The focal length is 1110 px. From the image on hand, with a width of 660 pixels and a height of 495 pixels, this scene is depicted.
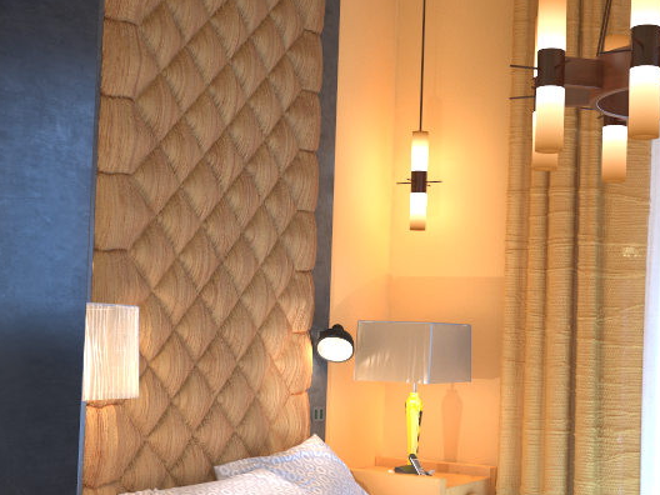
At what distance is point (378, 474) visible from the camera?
5386mm

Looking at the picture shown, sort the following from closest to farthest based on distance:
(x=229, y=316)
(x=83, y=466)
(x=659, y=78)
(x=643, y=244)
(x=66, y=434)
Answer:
1. (x=66, y=434)
2. (x=659, y=78)
3. (x=83, y=466)
4. (x=229, y=316)
5. (x=643, y=244)

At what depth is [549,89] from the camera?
3.42 metres

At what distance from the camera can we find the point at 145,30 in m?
4.41

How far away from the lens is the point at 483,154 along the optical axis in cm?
600

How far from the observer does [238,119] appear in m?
4.92

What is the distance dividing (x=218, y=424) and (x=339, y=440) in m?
1.19

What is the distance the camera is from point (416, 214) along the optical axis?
5913 mm

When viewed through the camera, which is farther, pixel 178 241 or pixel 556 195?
pixel 556 195

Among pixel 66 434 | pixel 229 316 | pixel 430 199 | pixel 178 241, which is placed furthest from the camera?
pixel 430 199

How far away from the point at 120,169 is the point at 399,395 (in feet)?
8.16

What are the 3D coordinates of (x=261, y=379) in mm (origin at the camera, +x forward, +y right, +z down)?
(5021, -308, 598)

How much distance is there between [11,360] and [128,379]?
128 centimetres

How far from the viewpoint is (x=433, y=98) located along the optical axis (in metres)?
6.19

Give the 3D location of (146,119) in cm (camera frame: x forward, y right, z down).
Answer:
(442, -72, -50)

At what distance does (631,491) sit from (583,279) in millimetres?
1058

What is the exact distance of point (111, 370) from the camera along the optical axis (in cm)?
348

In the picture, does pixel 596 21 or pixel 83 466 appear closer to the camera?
pixel 83 466

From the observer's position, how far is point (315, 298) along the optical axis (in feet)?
18.0

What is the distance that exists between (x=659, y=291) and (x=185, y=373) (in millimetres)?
2314

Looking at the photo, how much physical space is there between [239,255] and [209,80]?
765mm

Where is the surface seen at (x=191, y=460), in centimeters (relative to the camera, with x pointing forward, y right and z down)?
(458, -57, 88)
